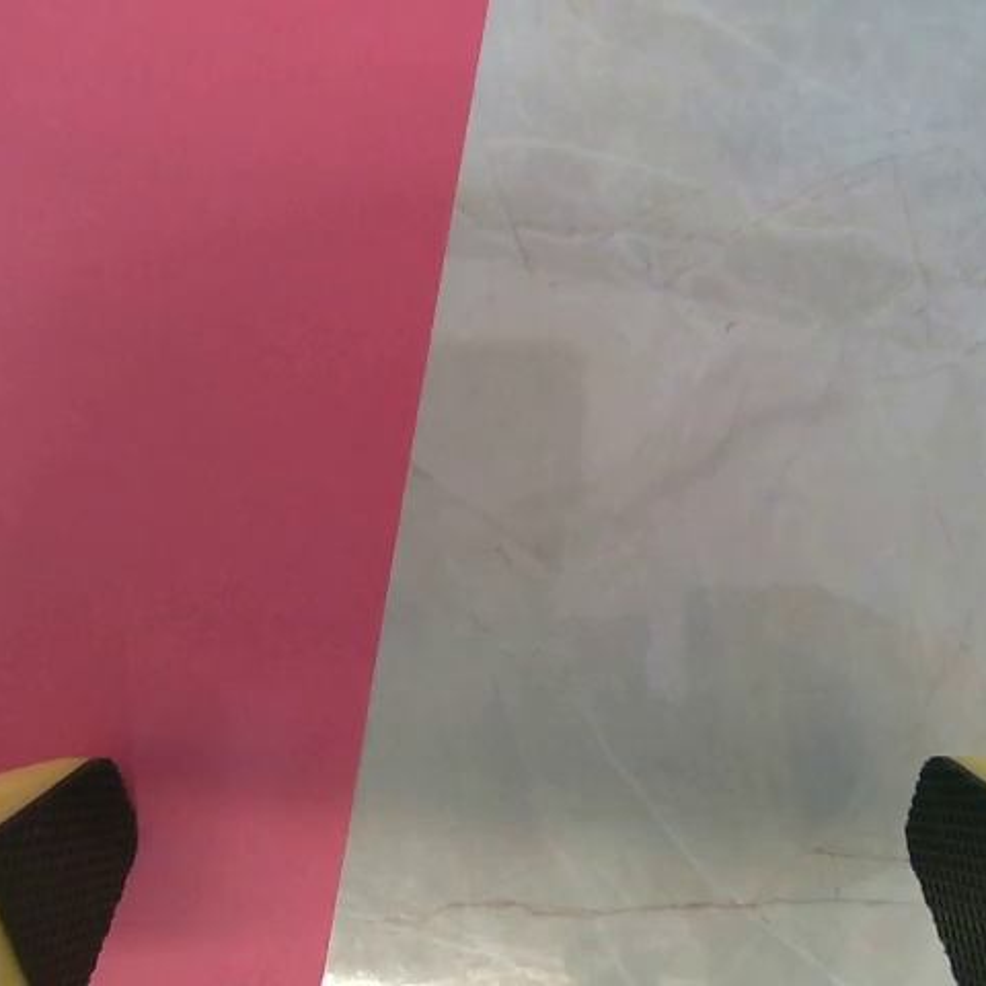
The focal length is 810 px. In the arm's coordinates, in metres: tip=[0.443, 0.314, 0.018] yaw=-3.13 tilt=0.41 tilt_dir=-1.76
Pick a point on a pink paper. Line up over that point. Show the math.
Pink paper: pixel (153, 224)
Where the gripper would land: (515, 785)
Offset right in the image ≈ -0.039 m
Offset up in the image ≈ 0.065 m
Image right, in the arm's axes = (cos(yaw), sin(yaw)) = (cos(-3.13), sin(-3.13)) = (-1.000, -0.012)
Image up, in the arm's axes = (-sin(yaw), cos(yaw)) = (0.012, -1.000)
Move = offset right × image right + offset up × image up = -0.039 × (-1.000, -0.012) + 0.065 × (0.012, -1.000) = (0.040, -0.065) m
New position = tip + move = (0.443, 0.314) + (0.040, -0.065) = (0.483, 0.249) m
Distance to move = √(0.040² + (-0.065)²) = 0.076 m
Already lined up (within 0.02 m)? 0.076 ≥ 0.02, so no
